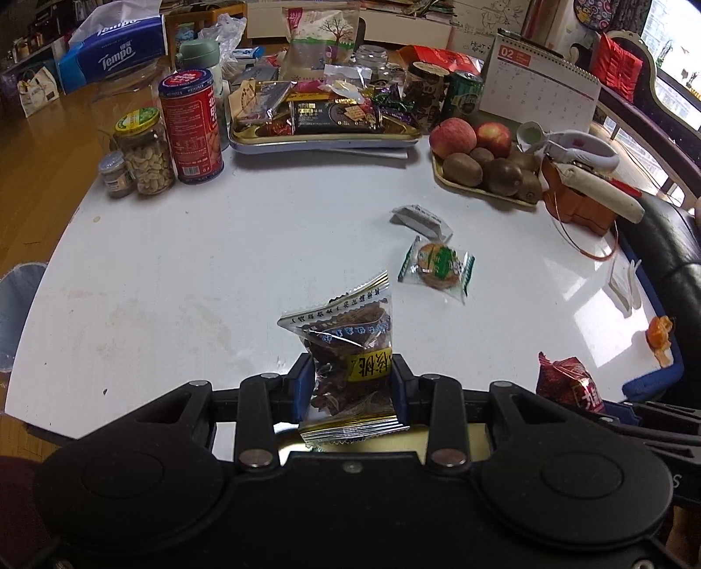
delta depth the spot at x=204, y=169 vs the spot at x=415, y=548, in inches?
13.6 inches
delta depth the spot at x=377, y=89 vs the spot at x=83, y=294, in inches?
8.6 inches
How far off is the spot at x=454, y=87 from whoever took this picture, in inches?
17.5 inches
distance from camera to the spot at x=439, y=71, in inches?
17.8 inches
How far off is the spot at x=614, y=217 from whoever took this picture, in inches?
16.2 inches
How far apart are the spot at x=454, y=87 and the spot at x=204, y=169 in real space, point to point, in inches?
15.8 inches
